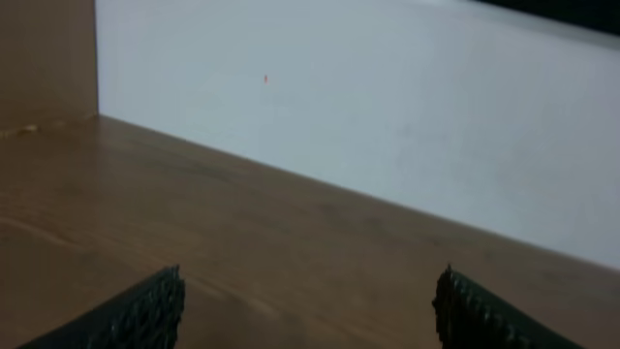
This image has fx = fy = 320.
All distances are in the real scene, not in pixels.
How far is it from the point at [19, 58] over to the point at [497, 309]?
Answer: The straight-line distance between the point at [19, 58] and the point at [497, 309] is 693 millimeters.
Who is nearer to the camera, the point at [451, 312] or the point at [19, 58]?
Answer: From the camera's viewpoint, the closer of the point at [451, 312] and the point at [19, 58] is the point at [451, 312].
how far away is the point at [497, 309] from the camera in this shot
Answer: The scene depth at the point at [497, 309] is 71 millimeters.
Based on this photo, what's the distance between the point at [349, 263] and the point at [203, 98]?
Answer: The distance from the point at [349, 263] to the point at [203, 98] is 426 millimeters.
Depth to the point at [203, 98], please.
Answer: The point at [203, 98] lies at roughly 623 millimeters from the camera.
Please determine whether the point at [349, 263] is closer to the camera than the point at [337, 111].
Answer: yes
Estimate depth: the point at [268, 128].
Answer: The depth of the point at [268, 128] is 623 millimeters.
